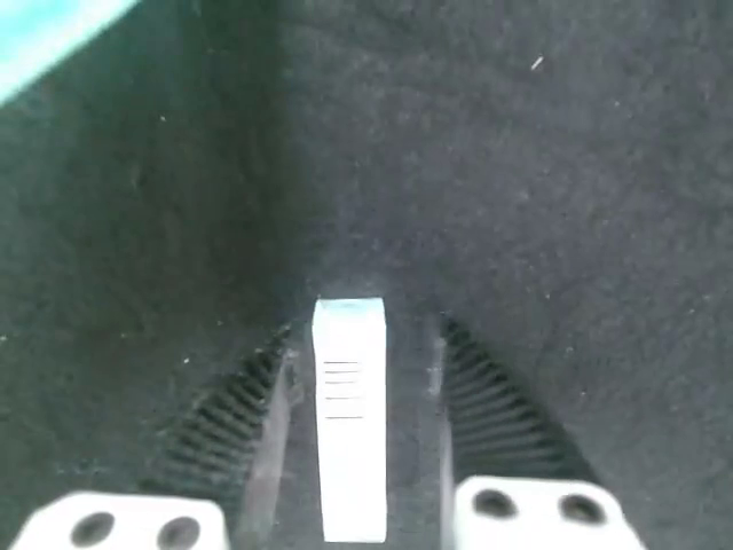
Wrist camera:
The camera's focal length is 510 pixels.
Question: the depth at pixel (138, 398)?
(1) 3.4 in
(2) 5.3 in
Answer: 2

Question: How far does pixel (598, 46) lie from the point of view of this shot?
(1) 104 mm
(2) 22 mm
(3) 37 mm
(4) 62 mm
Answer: 1

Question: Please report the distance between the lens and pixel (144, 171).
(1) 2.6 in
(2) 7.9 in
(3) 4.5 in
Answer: 3

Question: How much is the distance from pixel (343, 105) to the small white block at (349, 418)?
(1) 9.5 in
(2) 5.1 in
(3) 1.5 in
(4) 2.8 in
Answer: 4

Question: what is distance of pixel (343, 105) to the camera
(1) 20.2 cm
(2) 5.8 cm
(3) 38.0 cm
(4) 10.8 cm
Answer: 4

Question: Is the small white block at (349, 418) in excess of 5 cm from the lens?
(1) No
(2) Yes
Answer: 2

